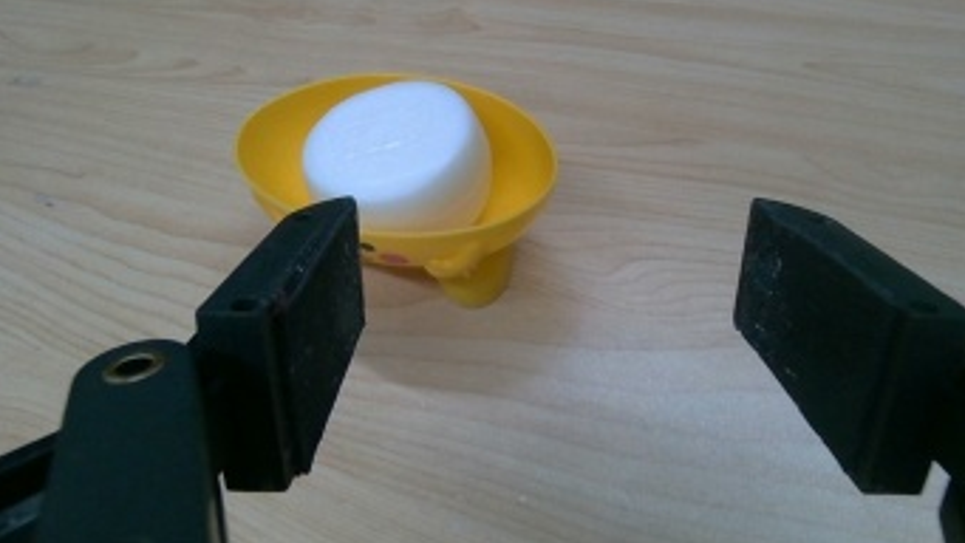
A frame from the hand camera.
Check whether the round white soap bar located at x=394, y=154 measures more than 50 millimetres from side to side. Yep
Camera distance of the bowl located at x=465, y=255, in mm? 202 millimetres
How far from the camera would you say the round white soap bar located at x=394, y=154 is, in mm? 207 millimetres
